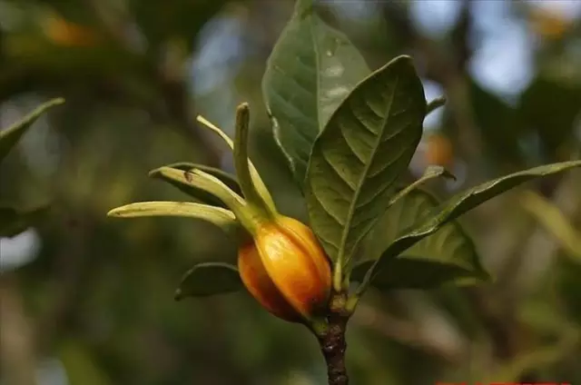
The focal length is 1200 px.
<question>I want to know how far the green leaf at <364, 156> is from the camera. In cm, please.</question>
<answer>29.8</answer>
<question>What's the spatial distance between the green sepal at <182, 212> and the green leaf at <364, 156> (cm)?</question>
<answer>4.7</answer>
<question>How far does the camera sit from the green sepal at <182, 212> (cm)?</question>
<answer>28.9</answer>
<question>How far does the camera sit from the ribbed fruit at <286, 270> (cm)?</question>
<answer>28.8</answer>
